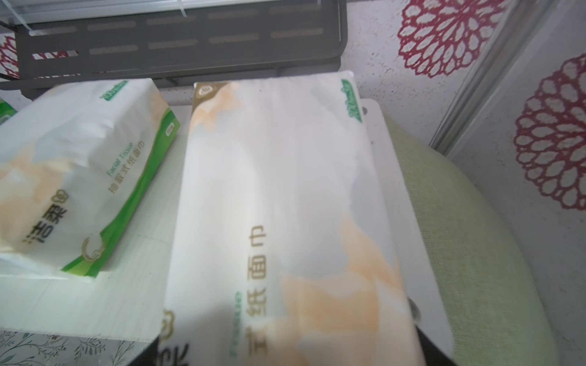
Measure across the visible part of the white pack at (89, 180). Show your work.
Real size ≈ 13.3 cm
Opposite edges: (89, 82), (89, 276)
Apparent size = 276 − 82 = 194 px
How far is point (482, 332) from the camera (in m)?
0.167
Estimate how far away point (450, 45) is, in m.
0.376
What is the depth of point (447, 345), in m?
0.100
